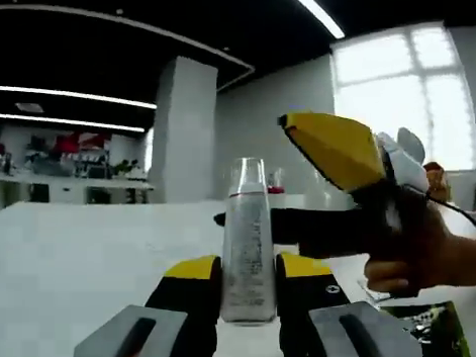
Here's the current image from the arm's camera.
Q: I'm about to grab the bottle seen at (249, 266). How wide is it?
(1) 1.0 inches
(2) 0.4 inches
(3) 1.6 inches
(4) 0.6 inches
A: 1
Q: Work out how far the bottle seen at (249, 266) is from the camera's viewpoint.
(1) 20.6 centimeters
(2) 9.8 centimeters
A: 2
